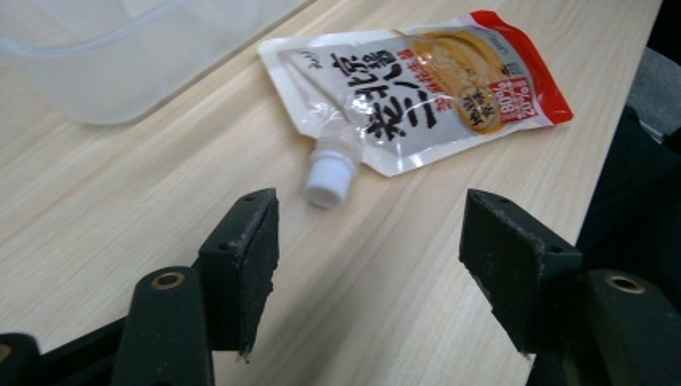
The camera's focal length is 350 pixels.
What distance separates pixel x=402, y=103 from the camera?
Around 17.1 cm.
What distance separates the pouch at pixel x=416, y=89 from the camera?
Around 17.6 cm.
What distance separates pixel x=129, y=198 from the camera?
Around 14.3 cm.
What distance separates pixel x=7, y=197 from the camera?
Around 13.5 cm.
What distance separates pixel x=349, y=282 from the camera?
Around 14.5 cm.
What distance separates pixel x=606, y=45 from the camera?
Around 25.4 cm.
